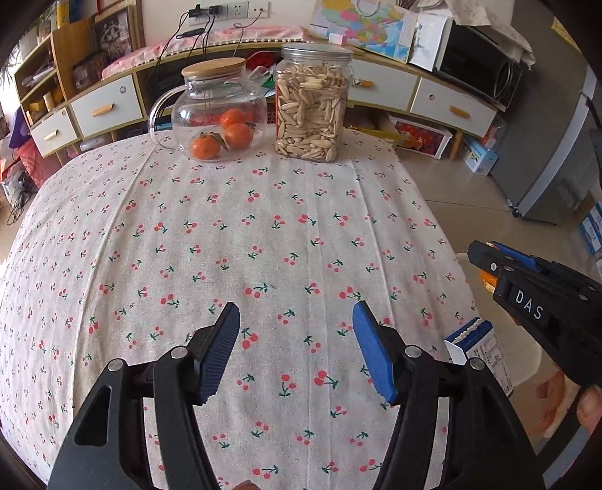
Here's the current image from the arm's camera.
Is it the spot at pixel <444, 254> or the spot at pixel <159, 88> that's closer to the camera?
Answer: The spot at pixel <444, 254>.
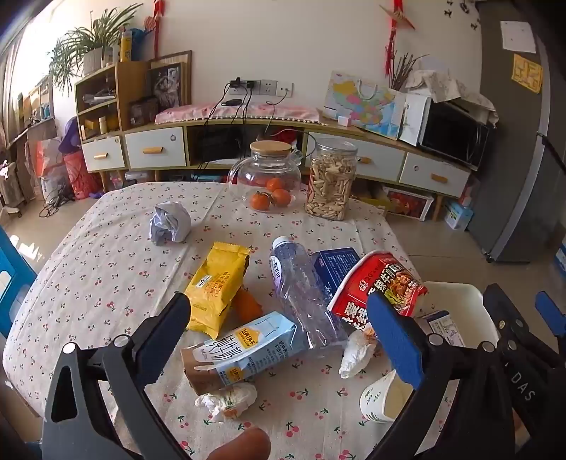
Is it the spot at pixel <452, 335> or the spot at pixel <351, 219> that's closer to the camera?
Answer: The spot at pixel <452, 335>.
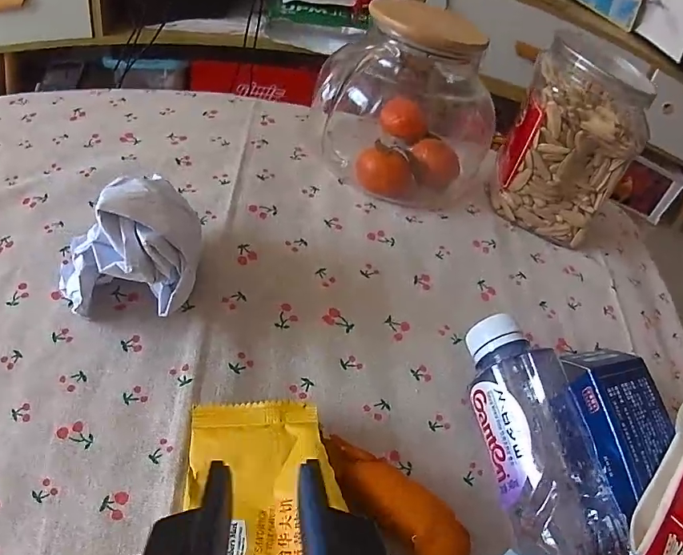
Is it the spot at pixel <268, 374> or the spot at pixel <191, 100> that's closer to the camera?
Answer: The spot at pixel <268, 374>.
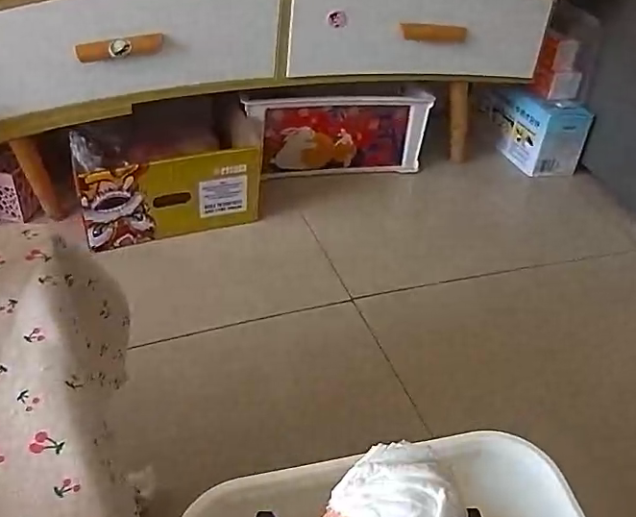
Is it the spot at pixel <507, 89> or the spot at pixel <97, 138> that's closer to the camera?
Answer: The spot at pixel <97, 138>.
